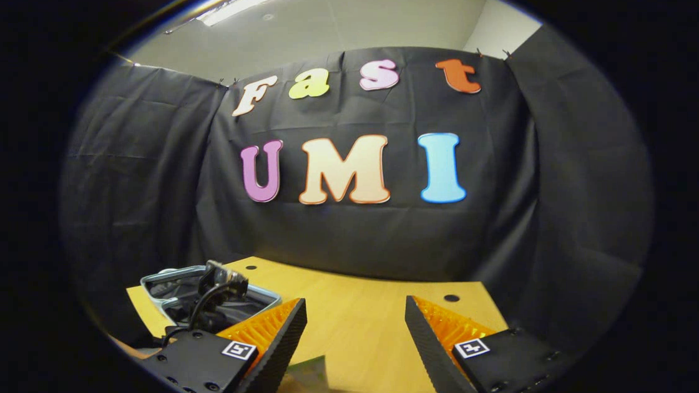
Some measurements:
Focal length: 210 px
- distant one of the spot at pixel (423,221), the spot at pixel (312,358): spot at pixel (423,221)
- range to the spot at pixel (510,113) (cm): 61
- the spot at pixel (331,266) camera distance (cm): 80
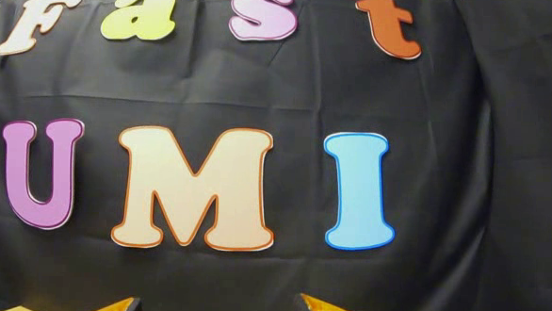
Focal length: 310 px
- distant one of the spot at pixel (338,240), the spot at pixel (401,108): spot at pixel (401,108)
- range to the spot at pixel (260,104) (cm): 72
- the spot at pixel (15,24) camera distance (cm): 68
